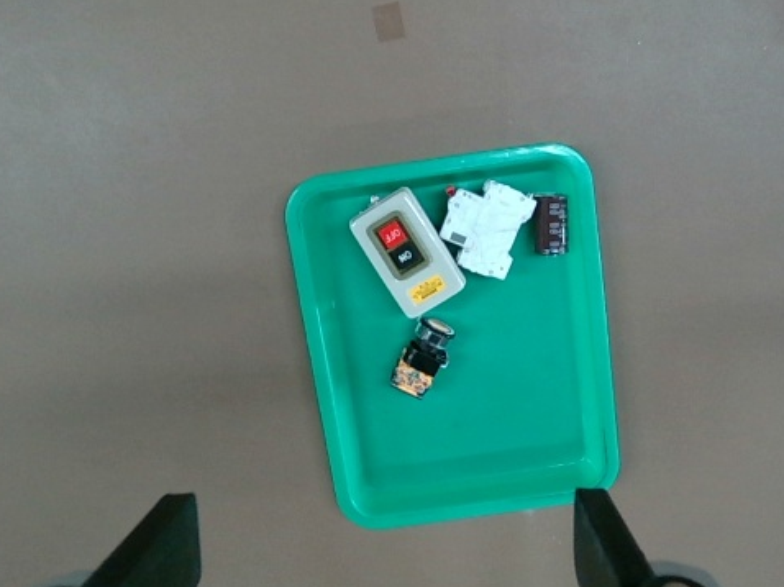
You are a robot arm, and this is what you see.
Query: In this image, is the green tray at (514,428) narrower than 0.6 m?
Result: Yes
